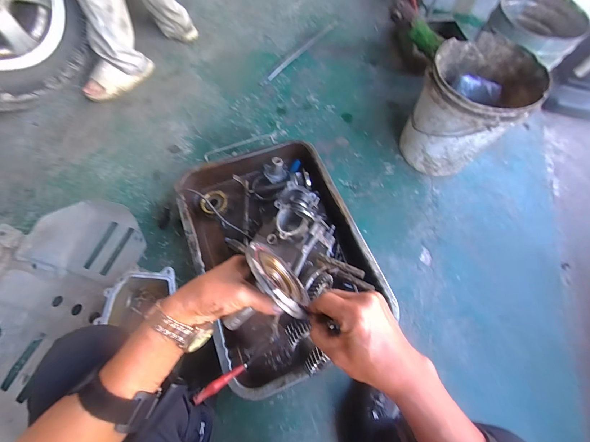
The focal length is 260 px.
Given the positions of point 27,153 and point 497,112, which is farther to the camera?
point 27,153

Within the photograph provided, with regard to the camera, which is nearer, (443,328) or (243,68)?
(443,328)

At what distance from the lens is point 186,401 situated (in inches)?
19.61

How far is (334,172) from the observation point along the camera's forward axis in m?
0.941

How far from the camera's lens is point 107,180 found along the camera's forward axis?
2.844ft

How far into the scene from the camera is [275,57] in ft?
3.667

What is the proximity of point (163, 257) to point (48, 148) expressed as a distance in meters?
0.586

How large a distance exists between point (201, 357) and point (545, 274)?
3.398ft

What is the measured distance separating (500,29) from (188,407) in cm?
121.5

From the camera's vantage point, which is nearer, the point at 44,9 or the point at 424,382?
the point at 424,382

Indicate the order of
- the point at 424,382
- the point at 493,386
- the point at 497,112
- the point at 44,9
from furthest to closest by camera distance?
the point at 44,9, the point at 493,386, the point at 497,112, the point at 424,382

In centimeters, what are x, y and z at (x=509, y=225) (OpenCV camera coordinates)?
(69.6, 1.3, 84.8)

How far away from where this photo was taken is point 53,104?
96.7cm

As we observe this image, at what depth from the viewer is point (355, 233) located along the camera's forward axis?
2.388 feet

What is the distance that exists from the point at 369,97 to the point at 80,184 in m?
1.080

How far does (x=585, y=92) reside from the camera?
106.8 cm

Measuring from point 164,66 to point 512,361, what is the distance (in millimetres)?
1551

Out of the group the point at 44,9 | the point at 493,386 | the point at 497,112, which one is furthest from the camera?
the point at 44,9

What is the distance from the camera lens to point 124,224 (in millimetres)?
785

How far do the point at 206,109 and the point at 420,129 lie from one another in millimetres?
765

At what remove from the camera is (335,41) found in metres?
1.151

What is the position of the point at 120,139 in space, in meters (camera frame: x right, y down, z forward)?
(-0.624, -0.291, 0.936)

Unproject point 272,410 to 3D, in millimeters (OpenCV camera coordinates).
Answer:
(-56, 461, 634)
